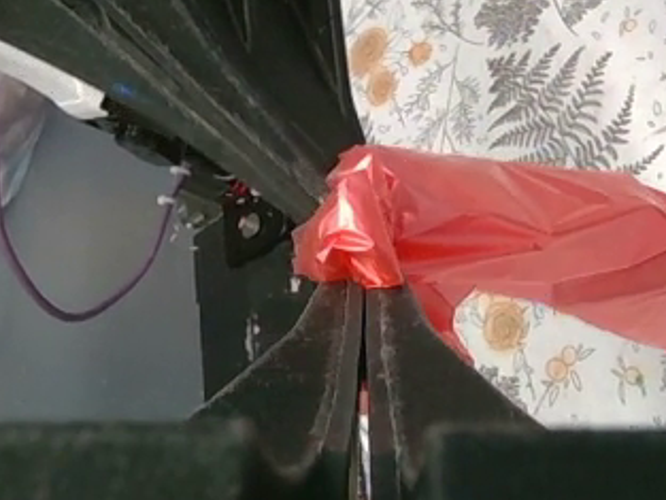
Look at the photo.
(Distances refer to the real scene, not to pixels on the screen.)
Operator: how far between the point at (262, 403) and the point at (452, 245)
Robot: 8.0 centimetres
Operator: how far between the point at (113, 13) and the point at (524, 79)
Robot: 39.7 centimetres
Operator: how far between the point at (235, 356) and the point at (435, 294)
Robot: 49.0 centimetres
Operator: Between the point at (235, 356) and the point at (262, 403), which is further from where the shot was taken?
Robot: The point at (235, 356)
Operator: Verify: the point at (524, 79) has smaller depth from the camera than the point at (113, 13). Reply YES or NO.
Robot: NO
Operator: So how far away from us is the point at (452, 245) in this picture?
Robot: 15.9 centimetres
